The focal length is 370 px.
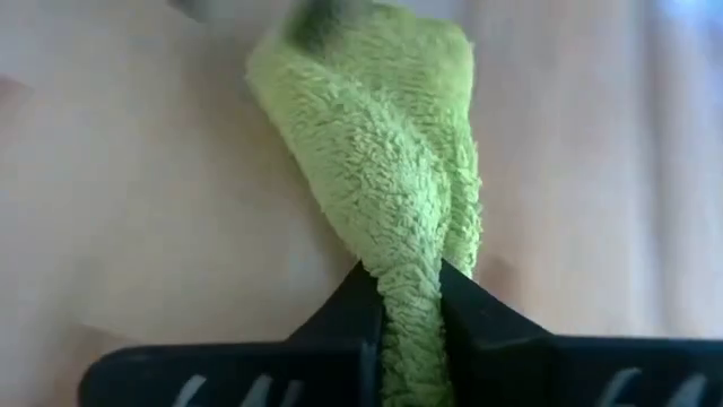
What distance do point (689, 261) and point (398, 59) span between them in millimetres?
131

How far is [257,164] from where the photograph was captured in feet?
0.335

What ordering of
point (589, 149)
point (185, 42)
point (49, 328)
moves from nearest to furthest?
1. point (49, 328)
2. point (185, 42)
3. point (589, 149)

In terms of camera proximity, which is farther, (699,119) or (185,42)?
(699,119)

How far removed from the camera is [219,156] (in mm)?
100

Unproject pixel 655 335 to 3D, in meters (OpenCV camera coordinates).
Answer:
(0.099, 0.044, 0.122)

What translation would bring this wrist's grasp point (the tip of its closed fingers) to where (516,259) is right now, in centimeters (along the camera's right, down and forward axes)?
(3.8, -0.1, 0.7)

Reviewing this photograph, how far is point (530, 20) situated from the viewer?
0.492 ft

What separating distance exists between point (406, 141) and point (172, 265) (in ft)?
0.219

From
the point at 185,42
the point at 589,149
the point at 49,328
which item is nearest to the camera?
the point at 49,328

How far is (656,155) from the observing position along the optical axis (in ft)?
0.481

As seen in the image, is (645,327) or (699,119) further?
(699,119)

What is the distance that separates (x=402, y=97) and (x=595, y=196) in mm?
82

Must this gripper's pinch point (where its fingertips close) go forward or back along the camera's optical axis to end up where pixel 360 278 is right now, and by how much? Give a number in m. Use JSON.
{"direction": "back", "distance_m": 0.026}

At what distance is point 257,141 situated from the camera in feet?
0.341

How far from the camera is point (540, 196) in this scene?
0.125 m

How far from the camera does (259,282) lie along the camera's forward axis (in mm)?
93

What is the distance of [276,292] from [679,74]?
0.199 m

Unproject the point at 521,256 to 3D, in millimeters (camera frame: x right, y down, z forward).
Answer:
(51, 16, 117)

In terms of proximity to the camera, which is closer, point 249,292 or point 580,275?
point 249,292

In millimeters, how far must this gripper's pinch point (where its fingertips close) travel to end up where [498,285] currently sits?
32

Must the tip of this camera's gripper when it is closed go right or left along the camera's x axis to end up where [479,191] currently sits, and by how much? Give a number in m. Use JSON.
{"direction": "right", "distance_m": 0.028}

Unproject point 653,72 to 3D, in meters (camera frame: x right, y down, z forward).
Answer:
(0.129, -0.059, 0.161)

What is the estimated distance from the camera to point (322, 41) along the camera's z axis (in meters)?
0.109

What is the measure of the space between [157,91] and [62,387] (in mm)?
74

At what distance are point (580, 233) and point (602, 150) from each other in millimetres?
38

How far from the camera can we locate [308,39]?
109 mm
